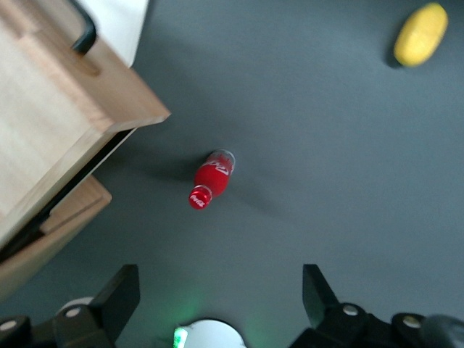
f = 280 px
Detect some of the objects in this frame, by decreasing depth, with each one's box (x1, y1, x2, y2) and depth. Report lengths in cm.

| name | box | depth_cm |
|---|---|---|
| red coca-cola bottle | [189, 149, 235, 210] | 41.8 |
| yellow mango | [394, 2, 448, 67] | 41.4 |
| wooden drawer cabinet | [0, 0, 169, 250] | 23.3 |

